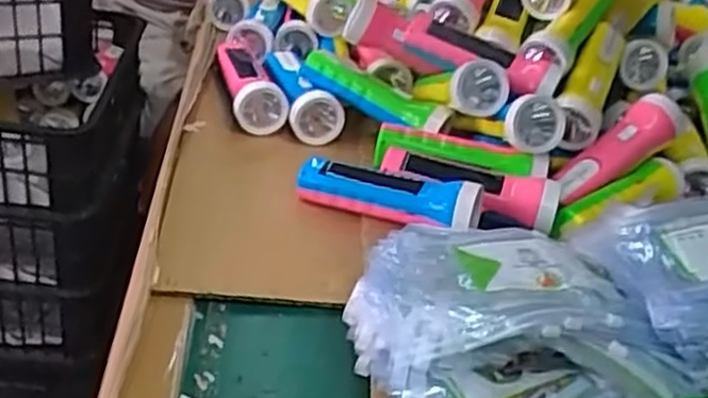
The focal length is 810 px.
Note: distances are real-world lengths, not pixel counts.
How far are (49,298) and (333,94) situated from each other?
52.7cm

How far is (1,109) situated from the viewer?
3.455ft

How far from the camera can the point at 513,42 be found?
0.851 metres

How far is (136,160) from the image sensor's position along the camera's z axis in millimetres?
1070

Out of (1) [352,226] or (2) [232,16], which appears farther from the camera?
(2) [232,16]

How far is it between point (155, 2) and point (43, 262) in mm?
499

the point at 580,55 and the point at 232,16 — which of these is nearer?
the point at 580,55

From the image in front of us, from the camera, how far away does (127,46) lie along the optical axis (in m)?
1.275

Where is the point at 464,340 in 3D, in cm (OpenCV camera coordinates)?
(6.8, 8.7, 49.9)

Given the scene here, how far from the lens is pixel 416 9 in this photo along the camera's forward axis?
0.909 meters

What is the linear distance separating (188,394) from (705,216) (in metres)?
0.387

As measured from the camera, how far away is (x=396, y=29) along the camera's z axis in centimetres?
85.8

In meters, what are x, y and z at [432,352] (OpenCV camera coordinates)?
(0.049, 0.096, 0.505)

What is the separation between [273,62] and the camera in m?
0.905

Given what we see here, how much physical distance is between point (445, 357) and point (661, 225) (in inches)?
8.08

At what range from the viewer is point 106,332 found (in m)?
1.129

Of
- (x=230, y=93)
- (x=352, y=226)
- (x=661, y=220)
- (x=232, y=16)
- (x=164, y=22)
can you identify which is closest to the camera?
(x=661, y=220)

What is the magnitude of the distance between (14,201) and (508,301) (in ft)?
2.390

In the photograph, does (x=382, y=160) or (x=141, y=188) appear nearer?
(x=382, y=160)

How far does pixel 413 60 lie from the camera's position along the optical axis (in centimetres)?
86.8

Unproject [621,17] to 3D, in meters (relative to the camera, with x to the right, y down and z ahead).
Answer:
(0.297, -0.202, 0.907)

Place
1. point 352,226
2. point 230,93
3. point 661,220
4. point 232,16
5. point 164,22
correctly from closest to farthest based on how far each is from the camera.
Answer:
point 661,220, point 352,226, point 230,93, point 232,16, point 164,22

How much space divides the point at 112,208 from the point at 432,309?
61.1cm
